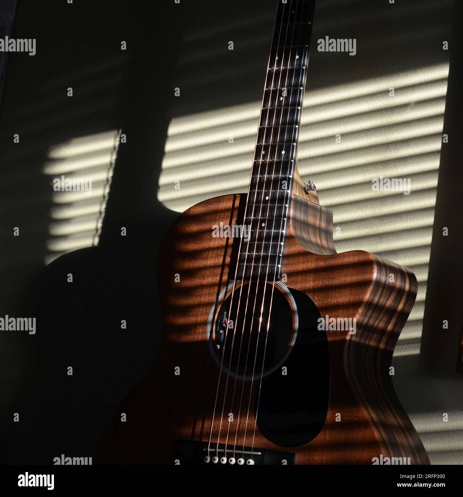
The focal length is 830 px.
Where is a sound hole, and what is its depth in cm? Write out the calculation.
Pixel: (254, 330)
Edge pixels: (241, 378), (266, 283)
Apparent size = sqrt((266 - 241)^2 + (378 - 283)^2) = 98 px
True size ≈ 11.5 cm
Distance = focal length * true size / apparent size = 830 * 11.5 / 98 = 97.4 cm
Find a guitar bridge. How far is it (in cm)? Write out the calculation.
Pixel: (228, 455)
Edge pixels: (174, 452), (295, 458)
Apparent size = sqrt((295 - 174)^2 + (458 - 452)^2) = 121 px
True size ≈ 13.7 cm
Distance = focal length * true size / apparent size = 830 * 13.7 / 121 = 94.0 cm
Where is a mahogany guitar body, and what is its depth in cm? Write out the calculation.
Pixel: (313, 365)
Edge pixels: (117, 413), (402, 326)
Apparent size = sqrt((402 - 117)^2 + (413 - 326)^2) = 298 px
True size ≈ 34.5 cm
Distance = focal length * true size / apparent size = 830 * 34.5 / 298 = 96.1 cm
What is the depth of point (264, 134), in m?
1.05
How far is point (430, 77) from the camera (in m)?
1.14
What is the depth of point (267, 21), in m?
1.26
